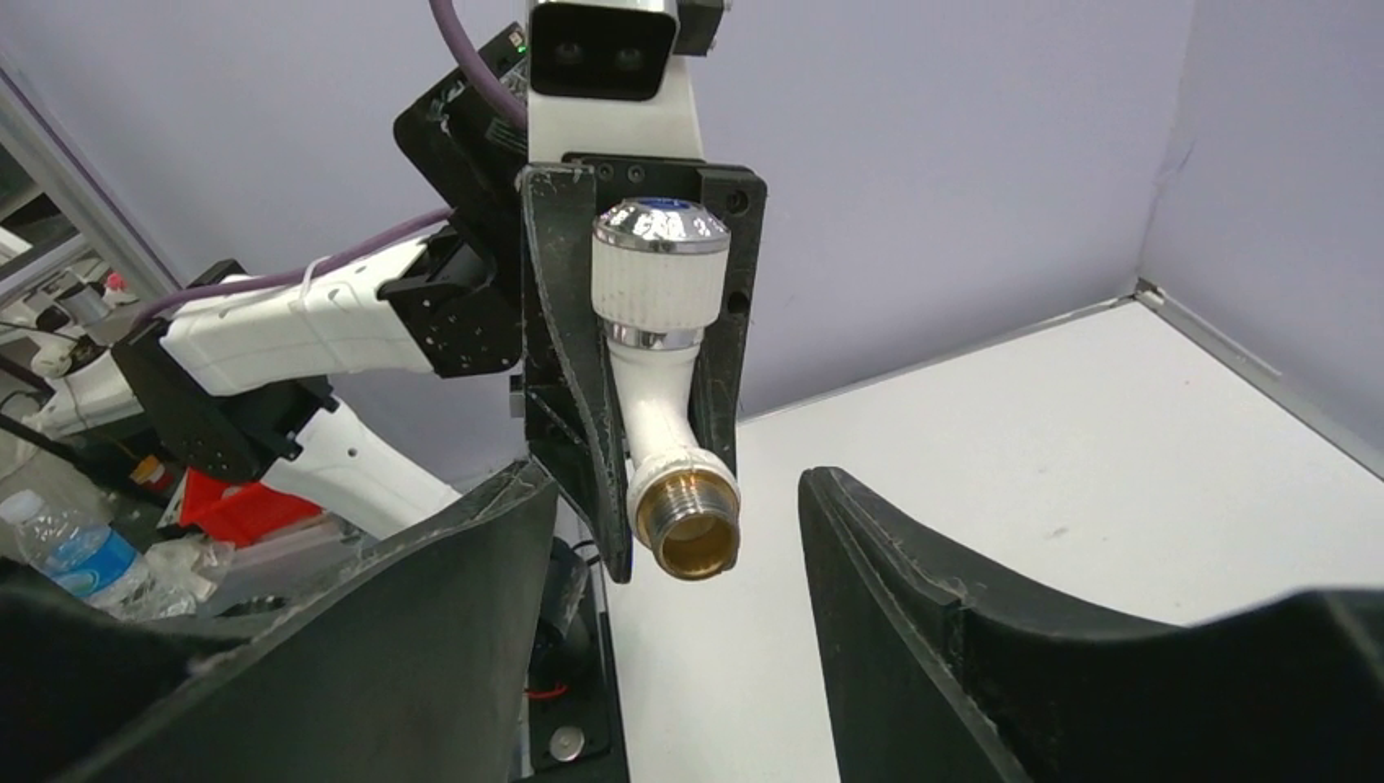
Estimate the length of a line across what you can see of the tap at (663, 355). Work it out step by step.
Physical size ≈ 10.2 cm
Edges: (658, 198), (672, 577)
Apparent size = √((672 − 658)² + (577 − 198)²) = 379 px
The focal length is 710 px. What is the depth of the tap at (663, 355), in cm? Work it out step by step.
Distance from the camera = focal length × physical size / apparent size = 710 × 10.2 / 379 = 19.1 cm
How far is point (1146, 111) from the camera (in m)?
0.760
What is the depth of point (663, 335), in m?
0.197
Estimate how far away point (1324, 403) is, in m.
0.682
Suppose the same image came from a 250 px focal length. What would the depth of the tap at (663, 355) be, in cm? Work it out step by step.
Distance from the camera = focal length × physical size / apparent size = 250 × 10.2 / 379 = 6.7 cm
